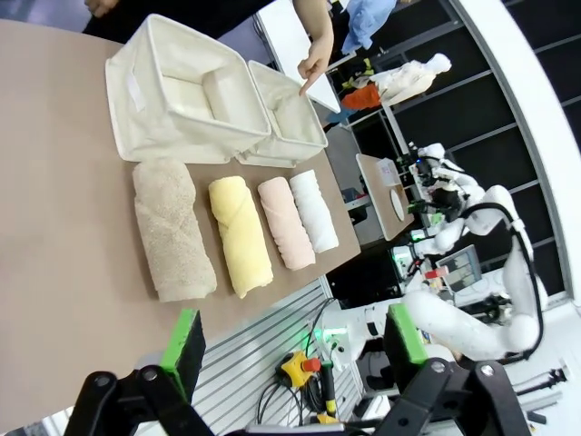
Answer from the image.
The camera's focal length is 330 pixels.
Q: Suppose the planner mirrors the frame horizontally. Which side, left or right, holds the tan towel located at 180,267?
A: Right
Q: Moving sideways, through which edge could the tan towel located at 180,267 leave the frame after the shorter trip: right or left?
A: Left
